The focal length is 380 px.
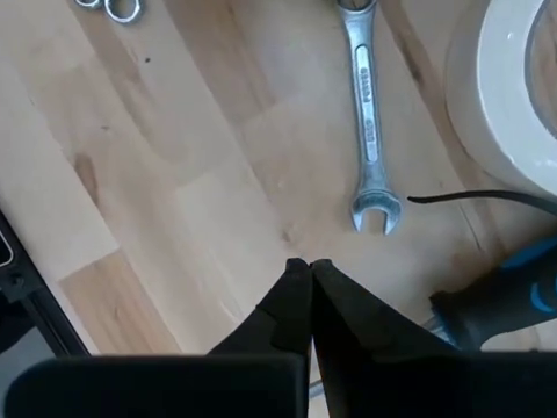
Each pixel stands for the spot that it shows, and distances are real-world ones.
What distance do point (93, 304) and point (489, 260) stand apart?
219 mm

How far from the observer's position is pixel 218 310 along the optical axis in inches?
8.25

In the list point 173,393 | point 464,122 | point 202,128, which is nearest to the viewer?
point 173,393

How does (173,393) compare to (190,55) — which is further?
(190,55)

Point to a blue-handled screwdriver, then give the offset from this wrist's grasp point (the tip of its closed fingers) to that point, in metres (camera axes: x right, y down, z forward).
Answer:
(529, 304), offset (0.100, 0.023, 0.054)

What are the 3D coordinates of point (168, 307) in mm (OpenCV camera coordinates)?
(-62, 56, 212)

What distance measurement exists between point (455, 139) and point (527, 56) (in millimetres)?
49

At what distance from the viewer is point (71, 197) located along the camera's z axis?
0.679 feet

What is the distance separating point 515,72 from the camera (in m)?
0.143

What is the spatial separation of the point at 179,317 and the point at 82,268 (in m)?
0.062

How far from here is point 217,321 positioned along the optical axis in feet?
0.691

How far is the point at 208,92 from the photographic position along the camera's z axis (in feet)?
0.627

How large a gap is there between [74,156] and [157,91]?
59 millimetres

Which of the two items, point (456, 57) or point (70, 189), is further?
point (70, 189)

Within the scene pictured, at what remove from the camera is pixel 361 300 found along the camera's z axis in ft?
0.252

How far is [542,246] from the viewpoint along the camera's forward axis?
0.558 feet

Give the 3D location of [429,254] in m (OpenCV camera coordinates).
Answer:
(0.078, 0.024, 0.194)

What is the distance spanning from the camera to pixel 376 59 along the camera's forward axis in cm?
18.1
